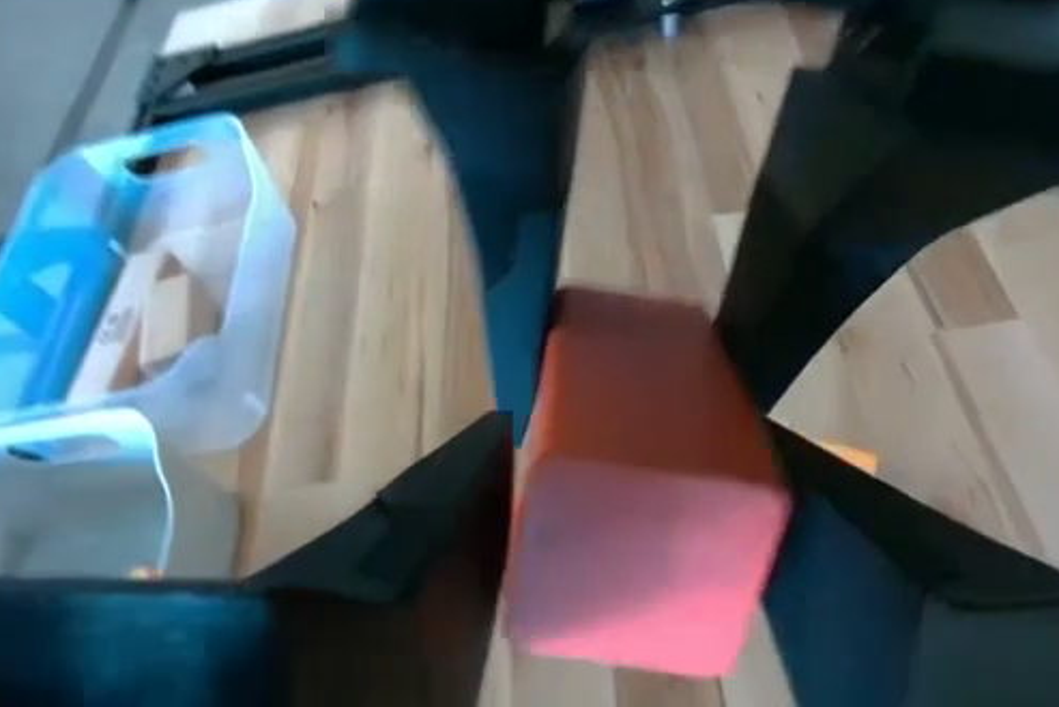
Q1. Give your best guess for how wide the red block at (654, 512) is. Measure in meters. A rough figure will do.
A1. 0.03 meters

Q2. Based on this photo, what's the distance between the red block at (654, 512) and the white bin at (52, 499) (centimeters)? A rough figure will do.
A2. 41 centimeters

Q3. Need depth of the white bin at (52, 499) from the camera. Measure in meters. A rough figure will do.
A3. 0.36 meters

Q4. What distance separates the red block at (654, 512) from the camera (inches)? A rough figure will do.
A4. 3 inches

